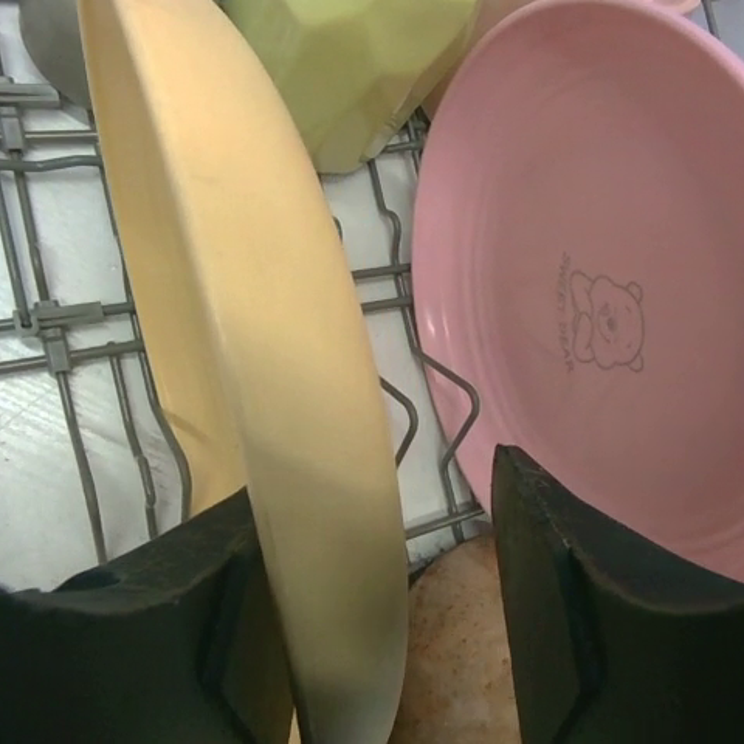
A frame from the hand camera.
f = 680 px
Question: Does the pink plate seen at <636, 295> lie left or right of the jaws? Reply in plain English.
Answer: To grasp the pink plate seen at <636, 295>, the jaws have to slide right.

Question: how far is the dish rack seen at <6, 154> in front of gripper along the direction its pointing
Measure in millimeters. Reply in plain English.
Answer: Along where the gripper points, the separation between its tips and the dish rack seen at <6, 154> is 138mm.

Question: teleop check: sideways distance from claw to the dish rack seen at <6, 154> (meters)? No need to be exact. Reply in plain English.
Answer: The horizontal offset in the image from the tool tip to the dish rack seen at <6, 154> is 0.15m to the left.

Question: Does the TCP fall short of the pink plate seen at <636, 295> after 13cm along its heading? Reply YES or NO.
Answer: NO

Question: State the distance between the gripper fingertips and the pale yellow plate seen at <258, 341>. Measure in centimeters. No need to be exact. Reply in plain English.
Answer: From the fingertips, the distance to the pale yellow plate seen at <258, 341> comes to 8cm.

